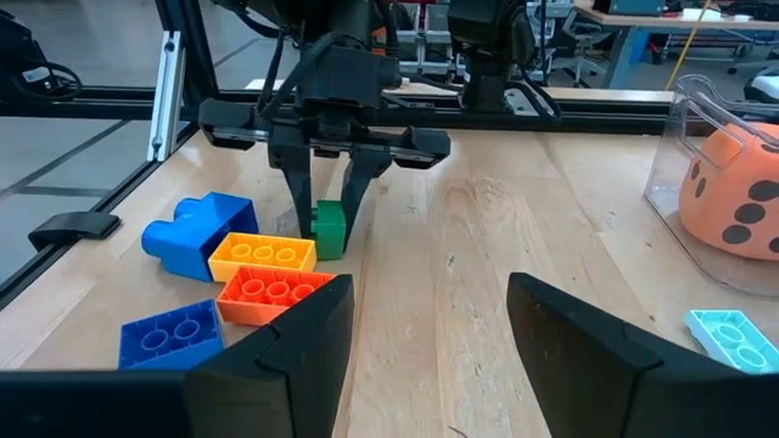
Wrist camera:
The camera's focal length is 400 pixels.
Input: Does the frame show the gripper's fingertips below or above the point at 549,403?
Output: Above.
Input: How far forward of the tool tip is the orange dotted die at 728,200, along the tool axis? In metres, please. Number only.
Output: 0.175
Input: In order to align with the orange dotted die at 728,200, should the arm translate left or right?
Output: right
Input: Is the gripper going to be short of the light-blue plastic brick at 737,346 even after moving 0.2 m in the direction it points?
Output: No.
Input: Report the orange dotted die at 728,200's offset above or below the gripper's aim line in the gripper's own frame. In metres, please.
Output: down: 0.028
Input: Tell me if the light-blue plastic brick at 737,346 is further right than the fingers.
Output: Yes.
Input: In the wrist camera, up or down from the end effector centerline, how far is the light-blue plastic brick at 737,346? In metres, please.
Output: down: 0.090
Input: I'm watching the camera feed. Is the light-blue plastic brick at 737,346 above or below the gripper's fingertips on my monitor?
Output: Below.
